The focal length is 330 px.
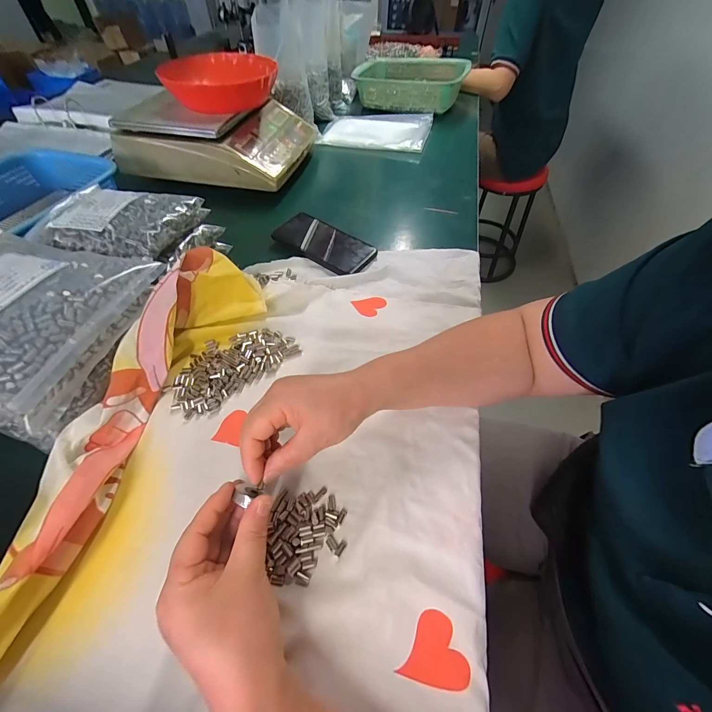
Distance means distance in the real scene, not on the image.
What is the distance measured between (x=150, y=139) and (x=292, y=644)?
74.9 cm

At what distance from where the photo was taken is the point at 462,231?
1.795 feet

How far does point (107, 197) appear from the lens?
426 millimetres

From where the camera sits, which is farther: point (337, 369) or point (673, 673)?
point (337, 369)

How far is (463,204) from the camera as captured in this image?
60.5 cm

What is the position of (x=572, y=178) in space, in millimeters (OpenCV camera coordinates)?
(973, -796, 1497)

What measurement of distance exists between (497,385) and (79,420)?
39.0 cm

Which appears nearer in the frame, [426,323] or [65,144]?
[426,323]

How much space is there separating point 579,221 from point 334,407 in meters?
1.934

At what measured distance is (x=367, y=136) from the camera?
0.781m

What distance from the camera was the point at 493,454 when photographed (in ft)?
1.653

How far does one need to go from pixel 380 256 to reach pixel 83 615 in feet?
1.646

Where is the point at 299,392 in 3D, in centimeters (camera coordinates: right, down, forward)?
(-4.3, 2.8, 25.5)

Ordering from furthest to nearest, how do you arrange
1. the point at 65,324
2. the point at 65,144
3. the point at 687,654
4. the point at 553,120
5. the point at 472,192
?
1. the point at 553,120
2. the point at 65,144
3. the point at 472,192
4. the point at 65,324
5. the point at 687,654

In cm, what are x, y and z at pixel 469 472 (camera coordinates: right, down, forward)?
(10.7, 10.9, 31.4)

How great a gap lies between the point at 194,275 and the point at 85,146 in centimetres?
71.1

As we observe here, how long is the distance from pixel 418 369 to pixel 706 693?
0.753 feet

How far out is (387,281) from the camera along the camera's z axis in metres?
0.479

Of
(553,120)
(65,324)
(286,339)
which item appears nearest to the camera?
(65,324)

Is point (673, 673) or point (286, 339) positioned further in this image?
point (286, 339)

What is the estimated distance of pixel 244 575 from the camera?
21.1 cm

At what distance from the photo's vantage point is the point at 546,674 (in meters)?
0.324

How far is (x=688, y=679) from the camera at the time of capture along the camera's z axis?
0.161m
